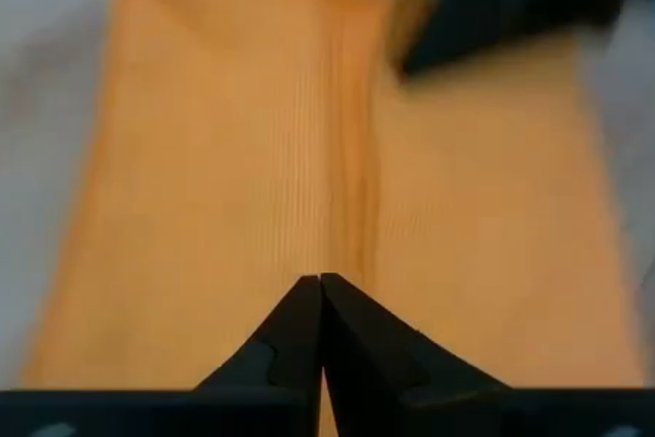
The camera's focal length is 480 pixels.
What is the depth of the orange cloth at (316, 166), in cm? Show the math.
Physical span ≈ 19.7 cm
Endpoints: (90, 166), (602, 166)
Apparent span = 602 - 90 = 512 px
Distance from the camera = focal length · physical span / apparent span = 480 · 19.7 / 512 = 18.5 cm
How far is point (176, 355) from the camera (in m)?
0.149
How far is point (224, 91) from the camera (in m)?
0.183
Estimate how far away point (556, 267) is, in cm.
16.9
